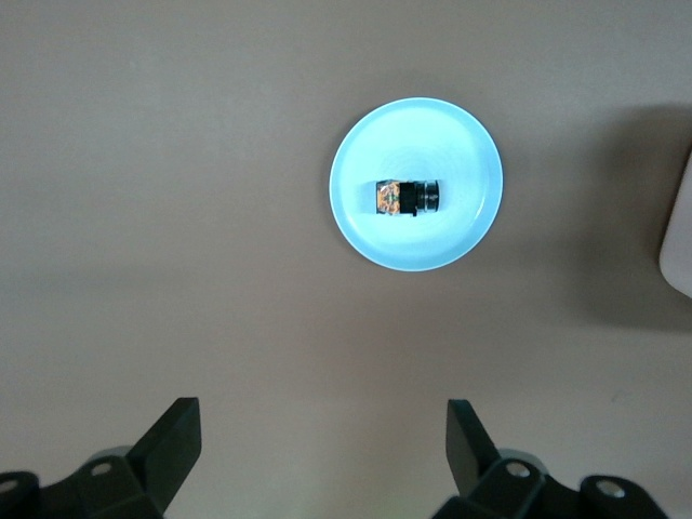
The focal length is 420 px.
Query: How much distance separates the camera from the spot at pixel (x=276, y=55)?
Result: about 434 mm
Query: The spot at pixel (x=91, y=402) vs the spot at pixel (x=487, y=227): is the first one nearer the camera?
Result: no
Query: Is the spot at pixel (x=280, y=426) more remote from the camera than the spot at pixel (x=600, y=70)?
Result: yes
